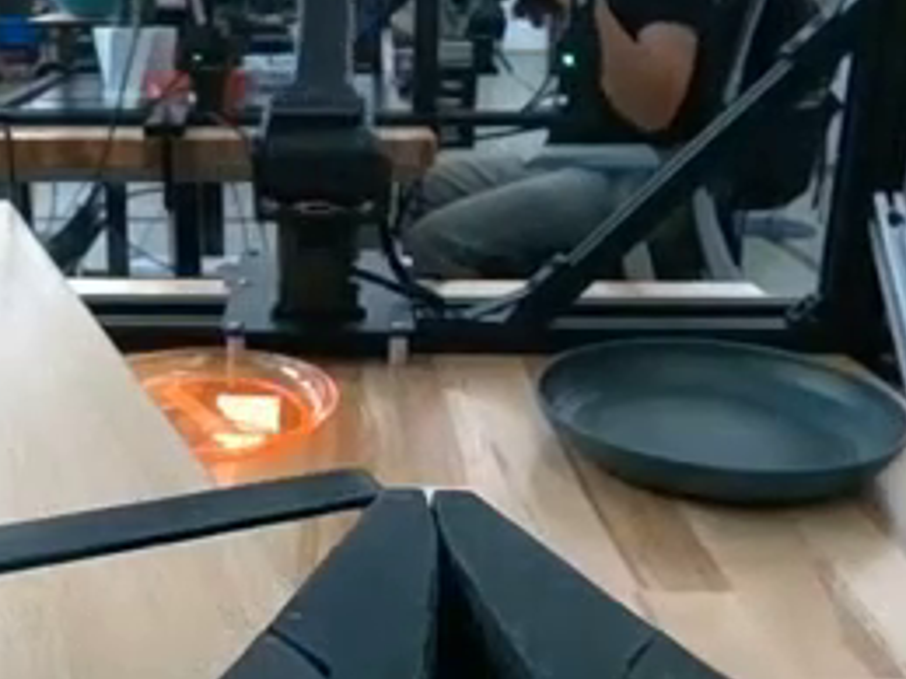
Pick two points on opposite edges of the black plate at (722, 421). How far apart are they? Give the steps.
Actual size: about 19.5 cm
Edges: (541, 396), (901, 447)
Size in the image = sqrt((901 - 541)^2 + (447 - 396)^2) = 364 px
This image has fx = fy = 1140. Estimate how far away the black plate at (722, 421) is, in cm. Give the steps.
Distance from the camera = focal length * actual size / size in the image = 1140 * 19.5 / 364 = 61.1 cm
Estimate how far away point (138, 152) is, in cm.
177.1
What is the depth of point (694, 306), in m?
0.798
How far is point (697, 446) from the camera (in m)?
0.629
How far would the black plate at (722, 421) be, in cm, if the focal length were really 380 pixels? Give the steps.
Distance from the camera = focal length * actual size / size in the image = 380 * 19.5 / 364 = 20.4 cm
